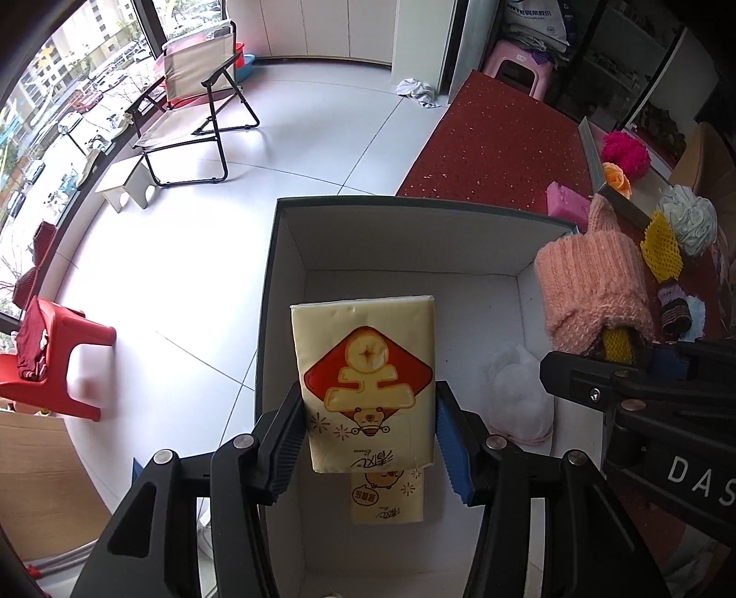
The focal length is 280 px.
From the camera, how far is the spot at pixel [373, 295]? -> Approximately 24 centimeters.
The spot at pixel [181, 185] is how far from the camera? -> Approximately 95 centimeters.
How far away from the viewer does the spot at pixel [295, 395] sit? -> Approximately 10 centimeters.
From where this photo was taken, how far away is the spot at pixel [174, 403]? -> Approximately 71 centimeters.
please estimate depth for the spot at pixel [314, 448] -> Approximately 10 centimeters.
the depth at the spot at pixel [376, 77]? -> Approximately 118 centimeters.
